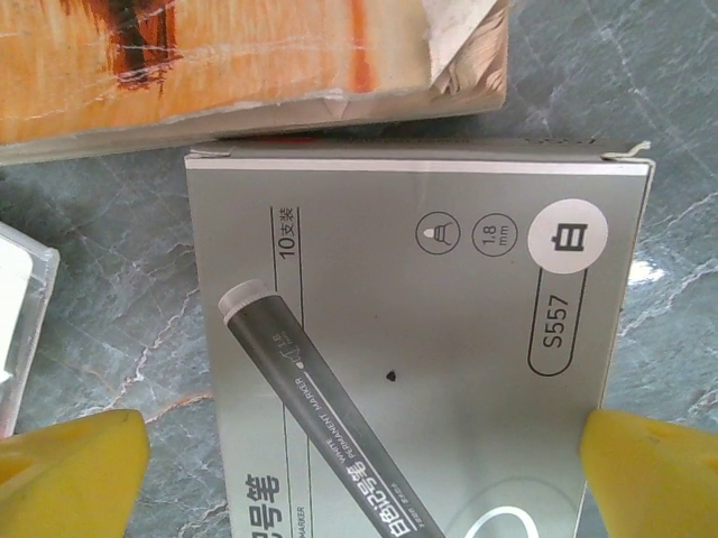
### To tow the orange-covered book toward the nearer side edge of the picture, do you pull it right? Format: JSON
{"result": "no"}

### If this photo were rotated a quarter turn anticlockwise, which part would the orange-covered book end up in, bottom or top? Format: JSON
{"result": "bottom"}

